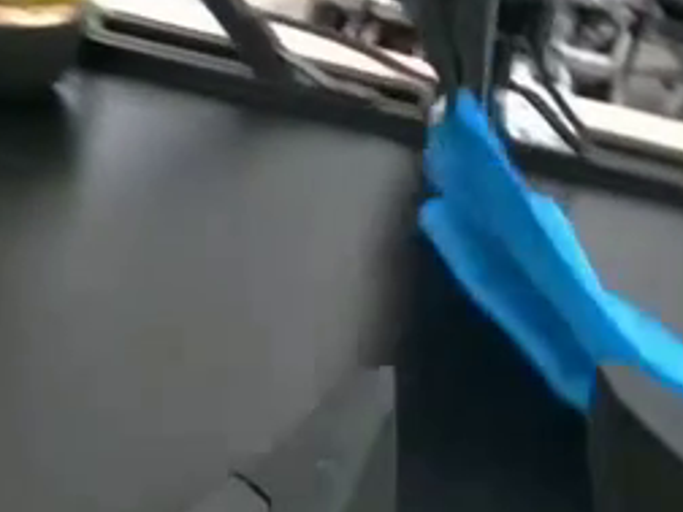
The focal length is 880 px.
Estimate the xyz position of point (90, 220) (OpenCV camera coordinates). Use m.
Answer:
(-0.128, -0.018, 0.465)

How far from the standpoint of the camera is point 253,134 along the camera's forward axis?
58.4 cm

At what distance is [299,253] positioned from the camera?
0.472 meters

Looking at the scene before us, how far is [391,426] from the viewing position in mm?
91

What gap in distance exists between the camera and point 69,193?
19.09 inches

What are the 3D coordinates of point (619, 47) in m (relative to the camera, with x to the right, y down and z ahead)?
(0.691, -0.518, 2.146)

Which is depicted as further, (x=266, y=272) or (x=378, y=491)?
(x=266, y=272)

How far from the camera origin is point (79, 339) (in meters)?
0.386

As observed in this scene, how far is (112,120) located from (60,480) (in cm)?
29.7

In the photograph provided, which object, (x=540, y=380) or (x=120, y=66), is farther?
(x=120, y=66)

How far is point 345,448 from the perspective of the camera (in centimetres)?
8.1

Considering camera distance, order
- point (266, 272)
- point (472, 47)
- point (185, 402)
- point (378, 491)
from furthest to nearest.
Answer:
point (266, 272)
point (185, 402)
point (472, 47)
point (378, 491)

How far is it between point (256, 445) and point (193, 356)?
0.058m

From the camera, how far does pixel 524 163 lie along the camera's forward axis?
2.009 ft

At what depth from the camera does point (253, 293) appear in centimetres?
43.4

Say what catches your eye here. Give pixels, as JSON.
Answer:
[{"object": "blue towel", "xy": [513, 261]}]

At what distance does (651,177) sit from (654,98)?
2.700 metres

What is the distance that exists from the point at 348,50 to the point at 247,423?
0.414 meters
